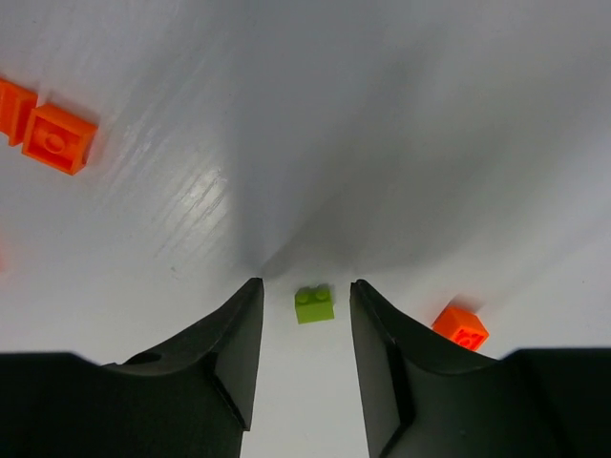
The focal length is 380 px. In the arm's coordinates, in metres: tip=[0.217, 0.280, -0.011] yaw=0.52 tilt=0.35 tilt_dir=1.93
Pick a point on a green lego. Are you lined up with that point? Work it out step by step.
Green lego: at (312, 301)
Going straight down, the gripper lands at: (304, 278)
Error right in the image ≈ 0.003 m
Error up in the image ≈ -0.010 m
Image right, in the arm's axes = (cos(yaw), sin(yaw)) = (cos(0.52), sin(0.52)) = (0.868, 0.497)
Image up, in the arm's axes = (-sin(yaw), cos(yaw)) = (-0.497, 0.868)
Move = error right × image right + error up × image up = 0.003 × (0.868, 0.497) + (-0.010) × (-0.497, 0.868) = (0.008, -0.007) m
Target = tip + move = (0.217, 0.280) + (0.008, -0.007) = (0.225, 0.273) m
Distance to move = √(0.008² + (-0.007)²) = 0.011 m
Lined up (within 0.02 m)? 0.011 < 0.02, so yes
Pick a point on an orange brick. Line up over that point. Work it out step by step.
Orange brick: at (459, 324)
Going straight down, the gripper lands at: (304, 278)
Error right in the image ≈ 0.066 m
Error up in the image ≈ -0.022 m
Image right, in the arm's axes = (cos(yaw), sin(yaw)) = (cos(0.52), sin(0.52)) = (0.868, 0.497)
Image up, in the arm's axes = (-sin(yaw), cos(yaw)) = (-0.497, 0.868)
Move = error right × image right + error up × image up = 0.066 × (0.868, 0.497) + (-0.022) × (-0.497, 0.868) = (0.068, 0.014) m
Target = tip + move = (0.217, 0.280) + (0.068, 0.014) = (0.285, 0.294) m
Distance to move = √(0.068² + 0.014²) = 0.069 m
Lined up to begin with (within 0.02 m)? 0.069 ≥ 0.02, so no
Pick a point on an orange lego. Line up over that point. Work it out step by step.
Orange lego: at (58, 137)
Going straight down, the gripper lands at: (304, 278)
Error right in the image ≈ -0.074 m
Error up in the image ≈ 0.061 m
Image right, in the arm's axes = (cos(yaw), sin(yaw)) = (cos(0.52), sin(0.52)) = (0.868, 0.497)
Image up, in the arm's axes = (-sin(yaw), cos(yaw)) = (-0.497, 0.868)
Move = error right × image right + error up × image up = -0.074 × (0.868, 0.497) + 0.061 × (-0.497, 0.868) = (-0.095, 0.016) m
Target = tip + move = (0.217, 0.280) + (-0.095, 0.016) = (0.122, 0.296) m
Distance to move = √((-0.095)² + 0.016²) = 0.096 m
Lined up to begin with (within 0.02 m)? 0.096 ≥ 0.02, so no
